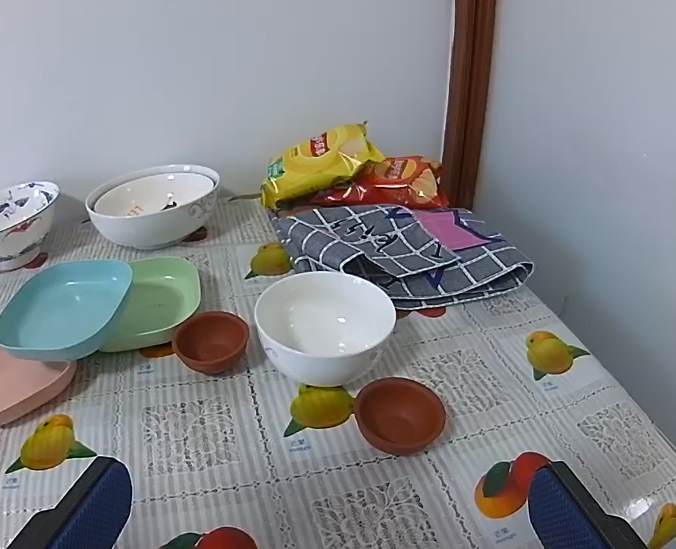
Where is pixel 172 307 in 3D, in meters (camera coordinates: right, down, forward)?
(-0.182, 0.034, 0.492)

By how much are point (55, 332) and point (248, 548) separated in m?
0.29

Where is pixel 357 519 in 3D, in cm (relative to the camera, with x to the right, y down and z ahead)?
(1.4, 17.0, 29.5)

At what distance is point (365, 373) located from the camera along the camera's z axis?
420mm

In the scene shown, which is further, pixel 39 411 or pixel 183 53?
pixel 183 53

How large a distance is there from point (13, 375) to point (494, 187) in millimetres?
776

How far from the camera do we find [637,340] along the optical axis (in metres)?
0.52

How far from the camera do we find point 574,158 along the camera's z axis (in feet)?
1.95

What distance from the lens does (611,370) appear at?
0.56m

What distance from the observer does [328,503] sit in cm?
30.5

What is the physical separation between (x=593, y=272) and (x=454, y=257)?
0.22 meters

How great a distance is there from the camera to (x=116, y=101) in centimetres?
64.0

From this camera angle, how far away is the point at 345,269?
0.49 metres

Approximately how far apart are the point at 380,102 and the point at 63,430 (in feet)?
2.27

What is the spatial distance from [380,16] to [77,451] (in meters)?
0.74

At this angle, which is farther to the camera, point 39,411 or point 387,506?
point 39,411

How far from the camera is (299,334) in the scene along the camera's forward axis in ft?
1.43

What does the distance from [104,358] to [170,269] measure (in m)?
0.14

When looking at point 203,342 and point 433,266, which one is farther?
point 433,266

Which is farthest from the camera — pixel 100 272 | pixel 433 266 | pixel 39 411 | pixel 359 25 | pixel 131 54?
pixel 359 25

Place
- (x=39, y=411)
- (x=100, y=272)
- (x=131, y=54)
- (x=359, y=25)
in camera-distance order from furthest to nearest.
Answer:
(x=359, y=25)
(x=131, y=54)
(x=100, y=272)
(x=39, y=411)

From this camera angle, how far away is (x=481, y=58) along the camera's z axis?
72.7 cm

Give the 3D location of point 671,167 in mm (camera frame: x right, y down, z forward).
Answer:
(384, -137, 434)
